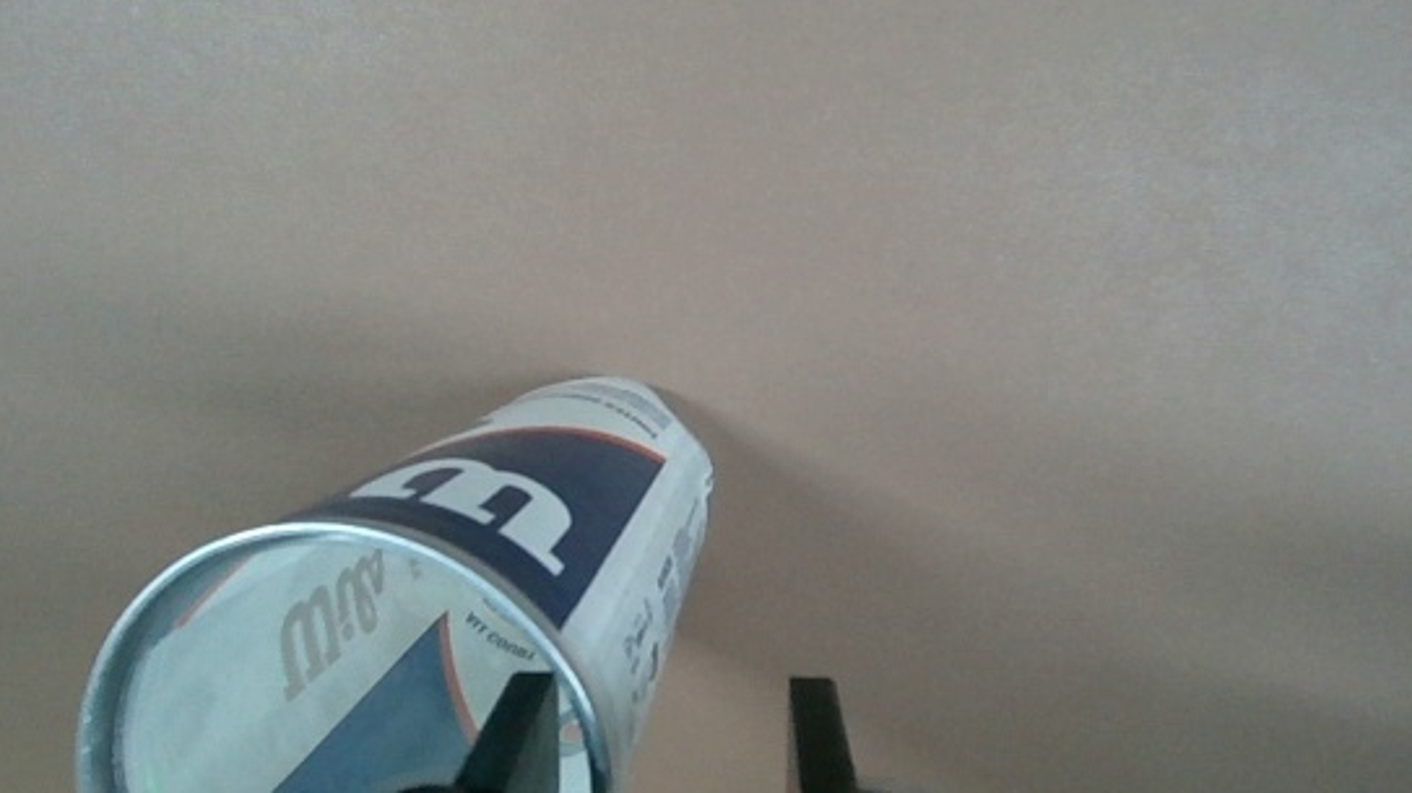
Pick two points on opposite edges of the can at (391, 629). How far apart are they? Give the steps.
True size: about 7.2 cm
Edges: (182, 556), (643, 717)
Size in pixels = sqrt((643 - 182)^2 + (717 - 556)^2) = 488 px
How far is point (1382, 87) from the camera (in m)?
0.311
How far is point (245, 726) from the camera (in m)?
0.171
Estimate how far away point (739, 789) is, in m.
0.352
